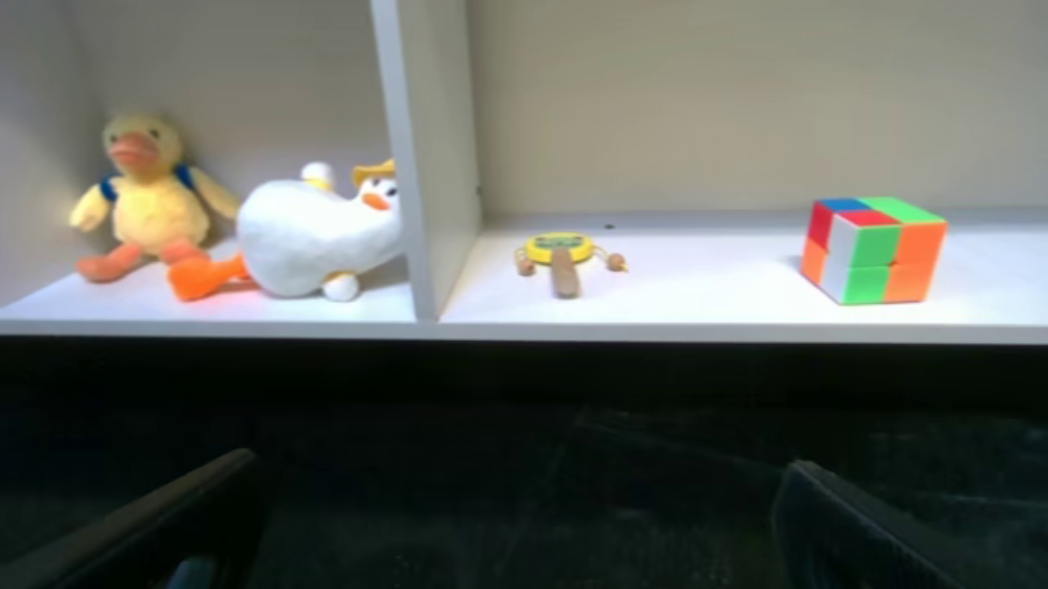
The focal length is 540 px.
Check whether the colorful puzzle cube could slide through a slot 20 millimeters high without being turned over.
nope

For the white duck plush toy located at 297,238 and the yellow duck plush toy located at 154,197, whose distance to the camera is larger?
yellow duck plush toy

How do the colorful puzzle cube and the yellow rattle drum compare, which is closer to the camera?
colorful puzzle cube

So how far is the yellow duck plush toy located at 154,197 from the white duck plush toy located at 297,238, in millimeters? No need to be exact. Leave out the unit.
168

